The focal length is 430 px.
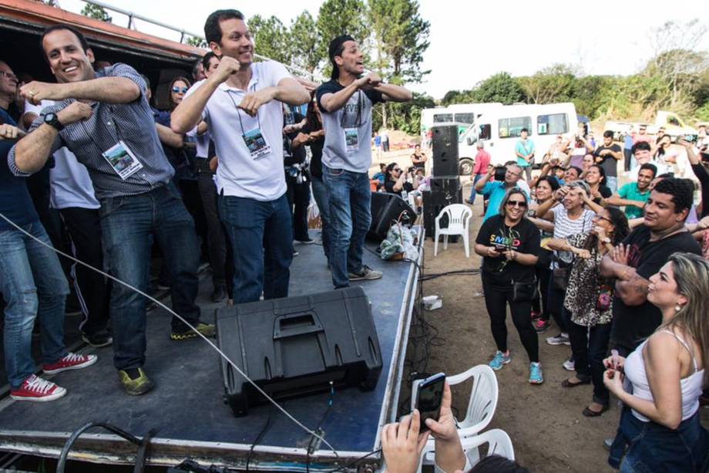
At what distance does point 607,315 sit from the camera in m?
3.20

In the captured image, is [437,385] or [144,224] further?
[144,224]

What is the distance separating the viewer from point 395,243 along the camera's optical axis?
15.1 feet

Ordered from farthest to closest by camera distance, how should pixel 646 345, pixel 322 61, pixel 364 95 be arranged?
pixel 322 61
pixel 364 95
pixel 646 345

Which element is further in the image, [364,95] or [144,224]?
[364,95]

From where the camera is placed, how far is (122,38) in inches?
143

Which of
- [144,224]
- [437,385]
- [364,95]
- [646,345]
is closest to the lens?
[437,385]

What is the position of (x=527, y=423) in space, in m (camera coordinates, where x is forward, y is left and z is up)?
(3.37, -1.36, -1.46)

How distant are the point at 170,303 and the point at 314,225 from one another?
12.6 ft

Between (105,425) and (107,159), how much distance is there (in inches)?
52.9

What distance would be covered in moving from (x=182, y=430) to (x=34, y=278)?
131 cm

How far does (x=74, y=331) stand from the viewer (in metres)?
3.47

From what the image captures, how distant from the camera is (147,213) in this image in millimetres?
2459

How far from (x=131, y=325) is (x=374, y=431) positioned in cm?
145

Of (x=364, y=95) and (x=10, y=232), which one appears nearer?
(x=10, y=232)

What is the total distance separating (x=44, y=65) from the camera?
178 inches

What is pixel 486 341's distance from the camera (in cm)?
472

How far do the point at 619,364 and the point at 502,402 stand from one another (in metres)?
1.48

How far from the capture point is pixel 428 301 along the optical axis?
569cm

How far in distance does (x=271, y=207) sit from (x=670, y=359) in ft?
7.15

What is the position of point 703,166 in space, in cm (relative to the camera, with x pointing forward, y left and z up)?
(517, -421, 85)

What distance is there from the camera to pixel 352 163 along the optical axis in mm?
3398

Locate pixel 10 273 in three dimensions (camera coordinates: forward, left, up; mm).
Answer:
(2342, 1879, -202)
